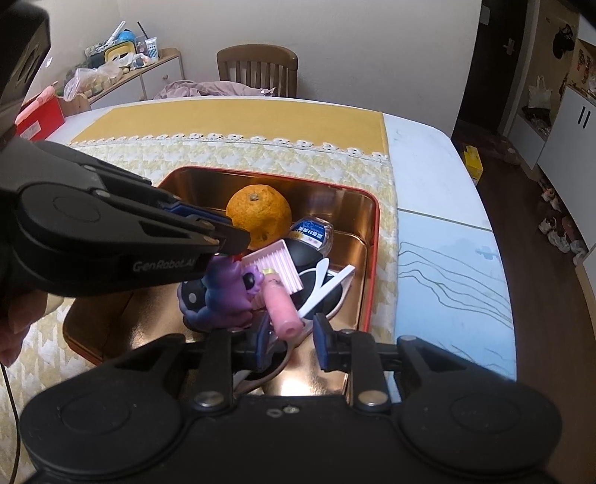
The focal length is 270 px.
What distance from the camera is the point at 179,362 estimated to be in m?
0.08

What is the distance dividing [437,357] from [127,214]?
11.9 cm

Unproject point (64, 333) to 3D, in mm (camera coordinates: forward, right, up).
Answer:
(131, -148, -51)

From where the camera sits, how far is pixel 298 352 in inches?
7.41

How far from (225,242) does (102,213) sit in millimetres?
90

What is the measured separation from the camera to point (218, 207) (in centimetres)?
26.4

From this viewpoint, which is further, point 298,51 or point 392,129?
point 298,51

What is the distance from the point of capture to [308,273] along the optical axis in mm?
210

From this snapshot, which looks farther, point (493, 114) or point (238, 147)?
point (493, 114)

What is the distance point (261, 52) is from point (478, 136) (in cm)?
211.9

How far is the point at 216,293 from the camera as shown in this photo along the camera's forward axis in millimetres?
162

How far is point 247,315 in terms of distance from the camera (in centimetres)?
17.3

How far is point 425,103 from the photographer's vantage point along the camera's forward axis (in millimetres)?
970

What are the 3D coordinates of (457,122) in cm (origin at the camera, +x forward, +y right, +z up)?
(203.6, 154.2, 122.6)

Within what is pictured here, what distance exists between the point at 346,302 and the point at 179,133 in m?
0.39

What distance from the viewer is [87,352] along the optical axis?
0.13m

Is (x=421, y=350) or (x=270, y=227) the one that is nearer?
(x=421, y=350)
